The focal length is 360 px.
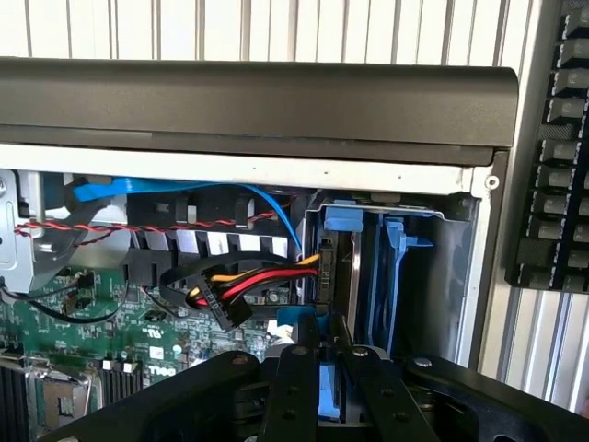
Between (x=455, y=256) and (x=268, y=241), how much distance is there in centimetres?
10.6

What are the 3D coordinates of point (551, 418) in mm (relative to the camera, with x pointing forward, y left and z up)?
(75, -54, -41)

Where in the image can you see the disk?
(329,391)

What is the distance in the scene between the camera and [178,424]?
8.2cm

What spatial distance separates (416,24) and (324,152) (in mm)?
218

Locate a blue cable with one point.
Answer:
[277, 206]

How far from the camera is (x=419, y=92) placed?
133mm

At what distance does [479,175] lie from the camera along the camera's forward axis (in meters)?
0.134

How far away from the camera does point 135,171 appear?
0.151 m

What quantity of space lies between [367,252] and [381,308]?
0.112 feet

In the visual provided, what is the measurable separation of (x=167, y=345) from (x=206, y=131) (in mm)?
259

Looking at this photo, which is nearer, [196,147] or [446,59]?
[196,147]

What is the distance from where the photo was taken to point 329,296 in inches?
6.60

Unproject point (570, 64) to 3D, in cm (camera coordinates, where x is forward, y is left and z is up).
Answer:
(24.9, -19.1, 11.1)

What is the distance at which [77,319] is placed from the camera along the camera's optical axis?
32.5 cm

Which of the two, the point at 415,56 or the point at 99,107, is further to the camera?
the point at 415,56

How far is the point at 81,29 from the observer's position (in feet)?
1.049

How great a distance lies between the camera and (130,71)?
0.147 m

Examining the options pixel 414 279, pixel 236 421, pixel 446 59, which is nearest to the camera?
pixel 236 421
